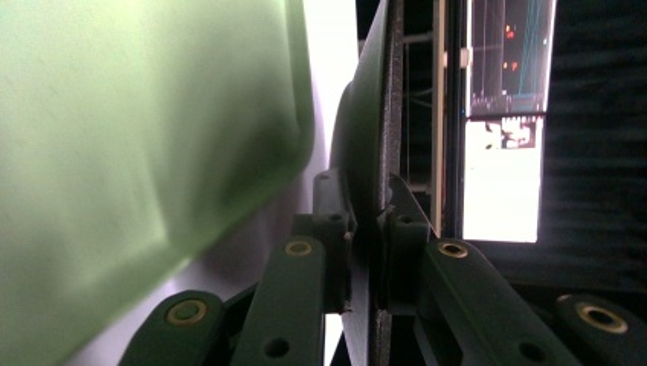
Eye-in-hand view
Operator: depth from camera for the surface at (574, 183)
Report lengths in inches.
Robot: about 71.1 inches
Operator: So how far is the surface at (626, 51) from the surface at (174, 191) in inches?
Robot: about 88.5 inches
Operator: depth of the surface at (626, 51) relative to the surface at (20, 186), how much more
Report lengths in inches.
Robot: about 60.7 inches
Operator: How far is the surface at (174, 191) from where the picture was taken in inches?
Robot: about 5.2 inches
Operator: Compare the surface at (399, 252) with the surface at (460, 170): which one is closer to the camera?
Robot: the surface at (399, 252)
